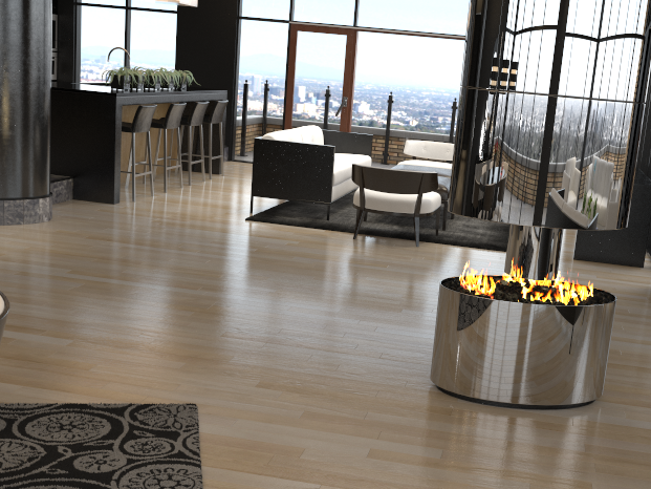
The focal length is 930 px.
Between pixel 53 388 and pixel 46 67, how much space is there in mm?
4315

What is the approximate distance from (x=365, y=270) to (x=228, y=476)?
3797 mm

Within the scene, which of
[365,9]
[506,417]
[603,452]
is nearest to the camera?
[603,452]

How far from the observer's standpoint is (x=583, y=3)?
157 inches

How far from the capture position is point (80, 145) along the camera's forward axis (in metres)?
9.19

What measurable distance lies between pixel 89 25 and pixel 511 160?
1098cm

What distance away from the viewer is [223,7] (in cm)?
1326

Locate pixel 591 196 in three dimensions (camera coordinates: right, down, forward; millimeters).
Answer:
(1221, -219, 4179)

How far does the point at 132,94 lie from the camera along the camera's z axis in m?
9.35

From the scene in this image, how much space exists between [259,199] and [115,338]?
5310 mm

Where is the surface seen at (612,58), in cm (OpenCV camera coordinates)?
(128, -83, 406)

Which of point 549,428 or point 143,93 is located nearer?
point 549,428

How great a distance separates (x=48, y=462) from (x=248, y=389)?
3.76 feet

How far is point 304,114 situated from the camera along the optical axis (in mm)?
13262

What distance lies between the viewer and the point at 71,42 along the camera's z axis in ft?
45.5

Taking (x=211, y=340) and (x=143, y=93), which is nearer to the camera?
(x=211, y=340)

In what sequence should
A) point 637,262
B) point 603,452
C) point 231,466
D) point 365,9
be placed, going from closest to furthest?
1. point 231,466
2. point 603,452
3. point 637,262
4. point 365,9

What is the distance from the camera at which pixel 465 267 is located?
4.52m

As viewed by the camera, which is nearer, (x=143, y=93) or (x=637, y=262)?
(x=637, y=262)

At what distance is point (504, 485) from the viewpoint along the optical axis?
3.54 m

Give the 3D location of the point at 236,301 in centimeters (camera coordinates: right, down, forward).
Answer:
(-57, 37, 596)

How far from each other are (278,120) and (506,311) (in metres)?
9.53

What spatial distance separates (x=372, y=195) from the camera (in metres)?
8.32
